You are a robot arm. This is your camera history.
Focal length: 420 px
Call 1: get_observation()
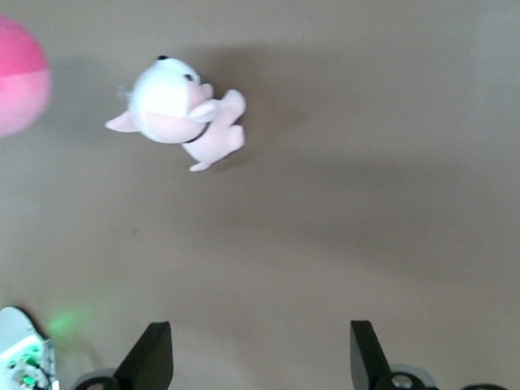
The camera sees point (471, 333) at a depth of 23.0 inches.
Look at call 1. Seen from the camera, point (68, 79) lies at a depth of 32.8 inches.
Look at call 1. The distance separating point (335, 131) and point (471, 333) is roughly 13.7 inches.
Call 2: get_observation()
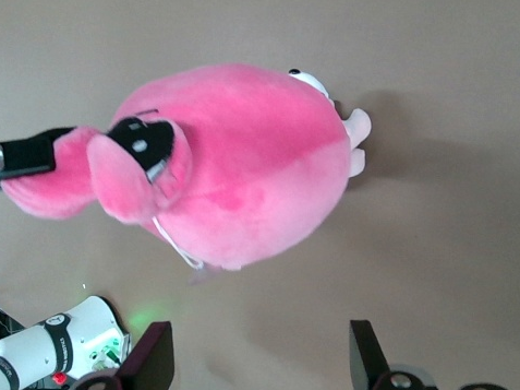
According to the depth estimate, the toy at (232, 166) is 11.8 inches from the camera.
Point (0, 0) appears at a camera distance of 45.2 inches.
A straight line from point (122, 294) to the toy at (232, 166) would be 32.6 inches long.
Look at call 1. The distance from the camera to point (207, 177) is 28.8 inches.
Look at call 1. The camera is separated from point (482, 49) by 19.7 inches.
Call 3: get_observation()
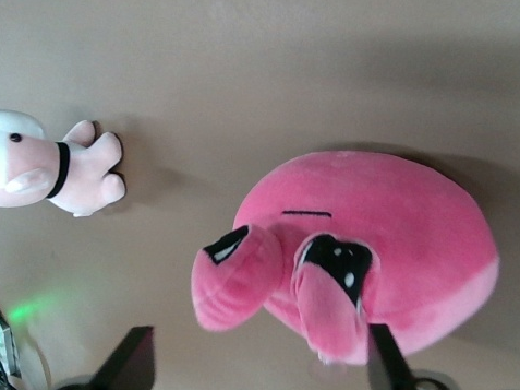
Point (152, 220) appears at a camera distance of 22.7 inches.
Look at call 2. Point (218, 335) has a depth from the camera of 33.4 inches.
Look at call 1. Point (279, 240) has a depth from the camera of 27.3 inches.
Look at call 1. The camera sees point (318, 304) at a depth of 27.0 inches.
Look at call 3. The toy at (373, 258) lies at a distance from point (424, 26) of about 7.3 inches.
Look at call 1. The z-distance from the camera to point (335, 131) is 24.1 inches.
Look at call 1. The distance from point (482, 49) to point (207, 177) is 18.0 inches.
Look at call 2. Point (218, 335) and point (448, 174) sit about 21.5 inches from each other.
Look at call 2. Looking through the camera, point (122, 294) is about 40.4 inches away.
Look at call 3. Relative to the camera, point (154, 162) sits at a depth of 21.2 inches.
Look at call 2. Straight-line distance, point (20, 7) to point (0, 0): 4.1 inches.
